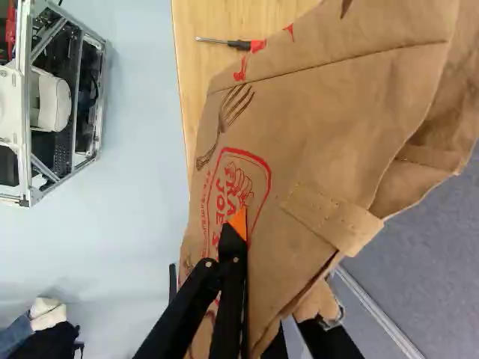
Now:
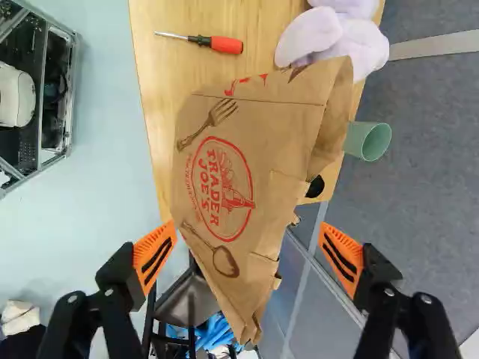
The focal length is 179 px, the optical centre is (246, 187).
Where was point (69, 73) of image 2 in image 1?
[100, 80]
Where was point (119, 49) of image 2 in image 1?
[146, 56]
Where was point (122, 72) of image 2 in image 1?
[148, 79]
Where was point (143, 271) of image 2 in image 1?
moved
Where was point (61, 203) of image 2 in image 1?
[89, 205]
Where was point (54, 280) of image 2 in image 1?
[80, 279]
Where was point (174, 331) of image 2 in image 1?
hidden
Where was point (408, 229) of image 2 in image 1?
[450, 236]
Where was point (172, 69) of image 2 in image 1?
[211, 74]
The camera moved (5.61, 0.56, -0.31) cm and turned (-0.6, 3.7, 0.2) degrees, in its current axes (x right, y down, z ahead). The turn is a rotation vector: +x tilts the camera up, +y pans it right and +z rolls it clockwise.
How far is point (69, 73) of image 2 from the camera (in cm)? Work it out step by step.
In image 1: (100, 80)
Lens distortion: too large to triangulate
Estimated depth: about 73.9 cm
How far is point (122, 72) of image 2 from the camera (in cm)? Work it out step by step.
In image 1: (148, 79)
Lens distortion: small
With the camera's turn undone = (148, 79) rotated by (0.6, -3.7, -0.2) degrees = (131, 73)
Shift in x = 131 - 122 = 9 px, too small to triangulate
Estimated depth: about 86.0 cm
